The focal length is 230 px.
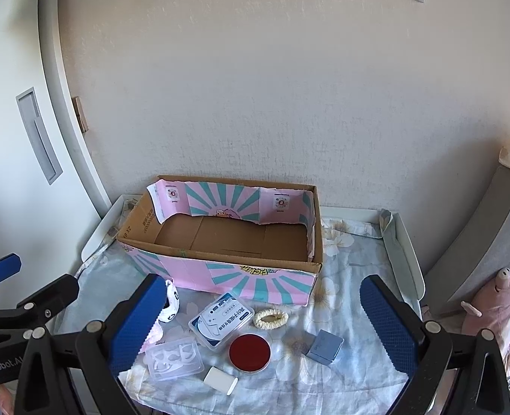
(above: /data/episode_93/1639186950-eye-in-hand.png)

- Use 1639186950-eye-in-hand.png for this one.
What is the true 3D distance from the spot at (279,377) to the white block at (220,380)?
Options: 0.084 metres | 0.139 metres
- 0.084 metres
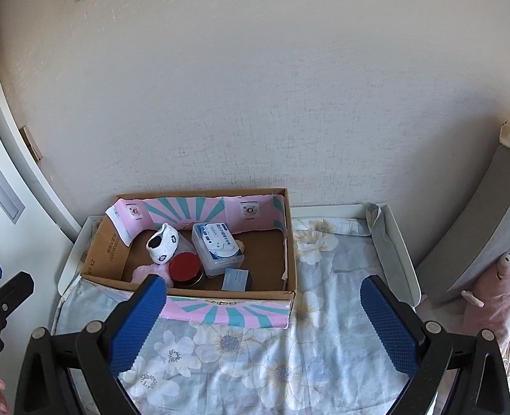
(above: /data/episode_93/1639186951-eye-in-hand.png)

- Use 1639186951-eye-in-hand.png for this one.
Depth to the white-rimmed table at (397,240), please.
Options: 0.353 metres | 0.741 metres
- 0.353 metres
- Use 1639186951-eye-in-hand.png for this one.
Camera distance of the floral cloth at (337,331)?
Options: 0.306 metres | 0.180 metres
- 0.306 metres
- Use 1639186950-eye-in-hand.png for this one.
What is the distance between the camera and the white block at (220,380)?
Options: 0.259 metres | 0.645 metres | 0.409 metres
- 0.259 metres
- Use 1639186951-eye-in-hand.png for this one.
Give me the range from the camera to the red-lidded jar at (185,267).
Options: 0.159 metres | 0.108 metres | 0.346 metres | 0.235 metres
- 0.346 metres
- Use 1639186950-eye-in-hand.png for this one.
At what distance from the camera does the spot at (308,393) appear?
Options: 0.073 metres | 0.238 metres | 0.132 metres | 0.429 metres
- 0.238 metres
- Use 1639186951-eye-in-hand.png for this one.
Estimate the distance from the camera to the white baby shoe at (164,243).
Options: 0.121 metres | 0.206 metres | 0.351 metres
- 0.351 metres
